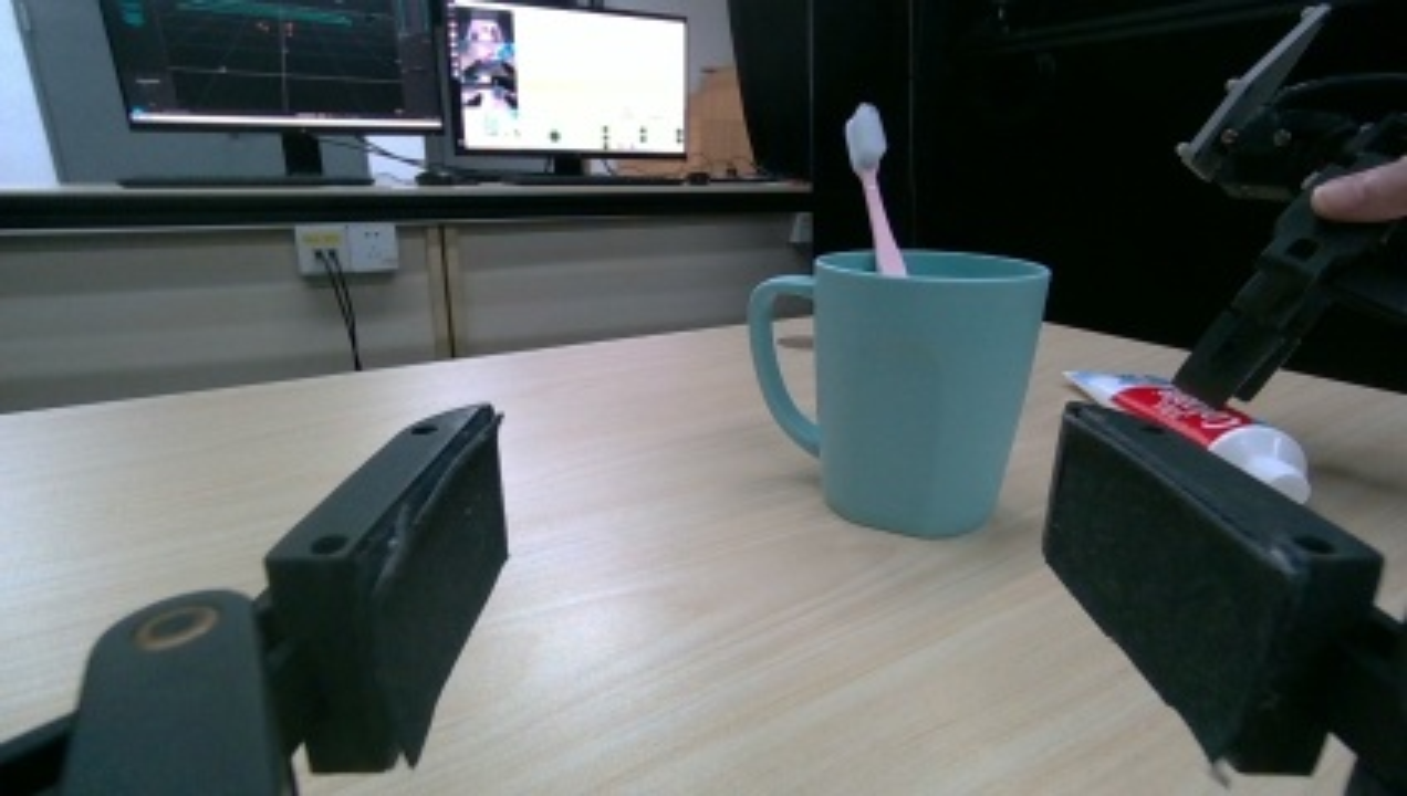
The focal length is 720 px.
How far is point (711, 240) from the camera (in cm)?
176.1
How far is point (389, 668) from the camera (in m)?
0.067
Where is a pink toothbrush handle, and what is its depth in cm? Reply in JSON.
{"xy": [887, 250], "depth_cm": 31.1}
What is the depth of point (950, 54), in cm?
144.2
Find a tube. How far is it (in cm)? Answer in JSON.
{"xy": [1229, 432], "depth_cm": 30.0}
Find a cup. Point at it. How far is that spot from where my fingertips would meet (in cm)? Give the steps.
Where the fingertips would meet: pixel (765, 446), depth ≈ 11.4 cm
Cup: pixel (924, 336), depth ≈ 24.6 cm
Forward = object depth - fingertip depth = 24.6 - 11.4 = 13.2 cm
Right of the fingertips ≈ 6.6 cm
Down from the fingertips ≈ -2.9 cm
Straight-line distance = sqrt(forward^2 + right^2 + down^2) = sqrt(13.2^2 + 6.6^2 + (-2.9)^2) = 15.0 cm
